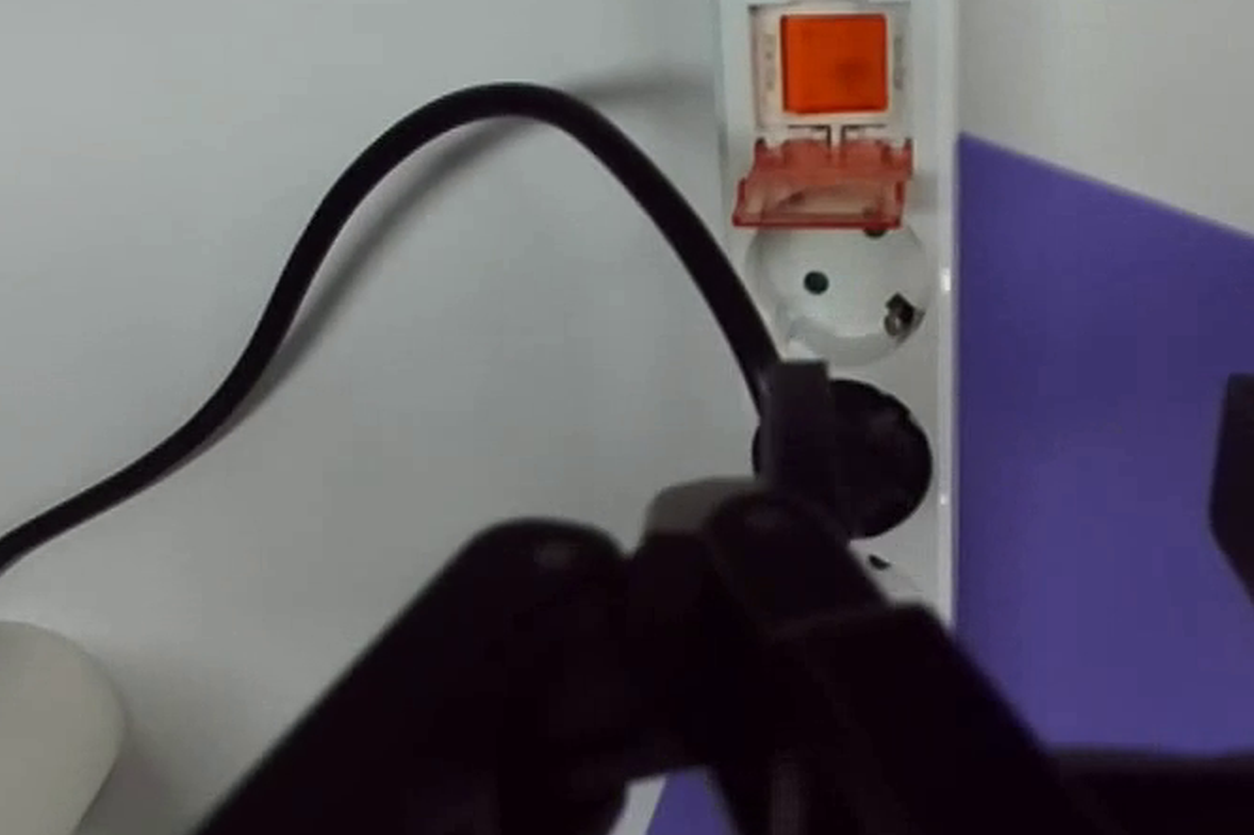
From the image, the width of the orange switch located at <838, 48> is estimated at 2.1 cm.
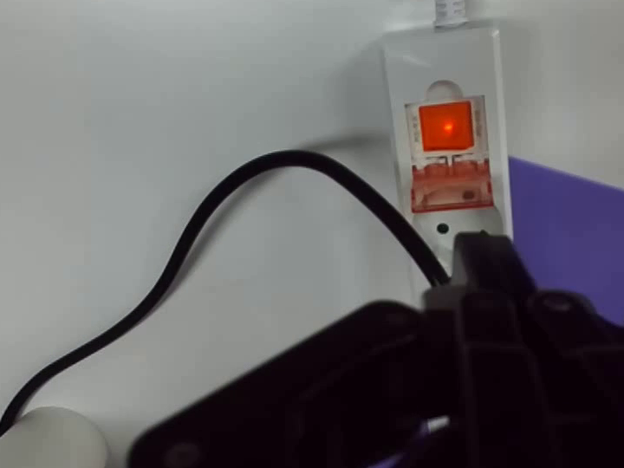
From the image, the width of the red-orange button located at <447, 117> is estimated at 2.1 cm.
